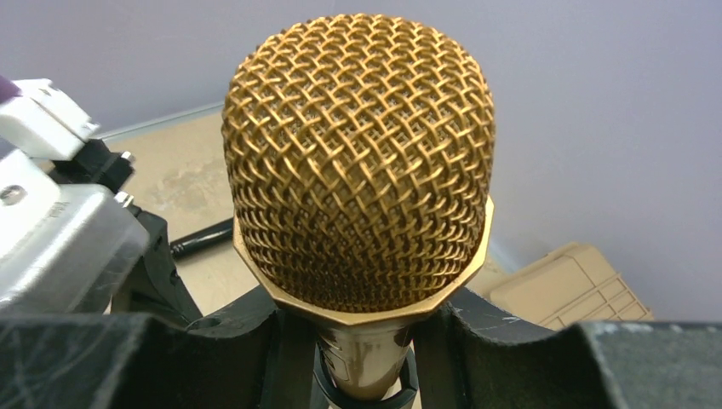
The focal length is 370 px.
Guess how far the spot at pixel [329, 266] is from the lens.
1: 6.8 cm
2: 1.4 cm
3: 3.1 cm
1
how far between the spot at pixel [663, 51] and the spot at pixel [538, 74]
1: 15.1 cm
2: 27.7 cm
1
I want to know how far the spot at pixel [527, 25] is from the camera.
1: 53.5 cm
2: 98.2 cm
1
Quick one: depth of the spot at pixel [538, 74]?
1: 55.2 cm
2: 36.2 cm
1
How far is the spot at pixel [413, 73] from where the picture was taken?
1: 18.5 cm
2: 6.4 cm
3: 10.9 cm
2
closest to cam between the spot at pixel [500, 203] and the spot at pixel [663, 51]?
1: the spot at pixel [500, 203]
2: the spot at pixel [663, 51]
2
